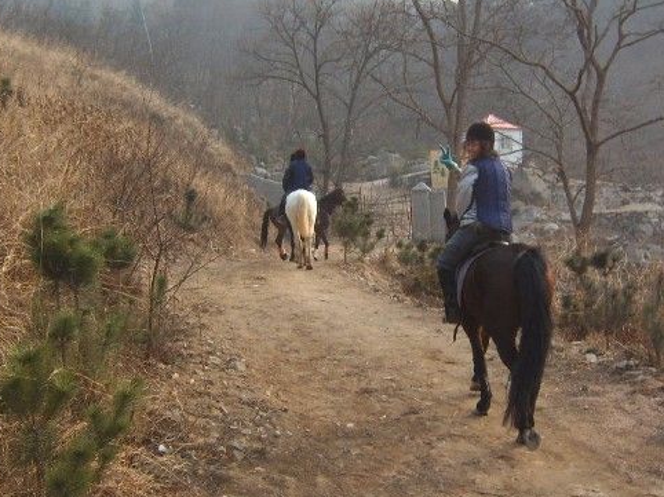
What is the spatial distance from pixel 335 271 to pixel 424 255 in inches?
66.8

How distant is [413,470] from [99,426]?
232 centimetres

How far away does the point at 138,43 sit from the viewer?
144ft

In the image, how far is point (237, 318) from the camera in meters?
8.60

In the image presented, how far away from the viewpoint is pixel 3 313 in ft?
14.6

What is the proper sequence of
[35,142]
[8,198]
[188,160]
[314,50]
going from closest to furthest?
[8,198] < [35,142] < [188,160] < [314,50]

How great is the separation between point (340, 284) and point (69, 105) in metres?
4.70

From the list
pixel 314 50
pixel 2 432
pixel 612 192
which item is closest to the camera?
pixel 2 432

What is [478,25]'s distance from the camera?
16799 mm

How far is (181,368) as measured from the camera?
19.7ft

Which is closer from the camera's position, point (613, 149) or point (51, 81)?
point (51, 81)

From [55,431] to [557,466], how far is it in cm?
317

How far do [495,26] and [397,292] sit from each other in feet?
28.1

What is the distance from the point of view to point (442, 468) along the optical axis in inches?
193

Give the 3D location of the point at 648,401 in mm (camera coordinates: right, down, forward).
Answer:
(2579, 1246, 6431)

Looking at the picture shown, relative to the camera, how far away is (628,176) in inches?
1776

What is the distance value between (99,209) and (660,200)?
123 feet

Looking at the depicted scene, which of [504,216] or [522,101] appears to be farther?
[522,101]

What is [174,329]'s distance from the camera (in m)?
6.37

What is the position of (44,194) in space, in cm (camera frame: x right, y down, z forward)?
(-208, -39, 580)

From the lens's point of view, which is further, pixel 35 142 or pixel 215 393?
pixel 35 142

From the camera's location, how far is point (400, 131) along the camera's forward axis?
54.8 m

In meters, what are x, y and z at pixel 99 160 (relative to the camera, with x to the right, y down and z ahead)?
(-2.38, -0.91, 8.18)
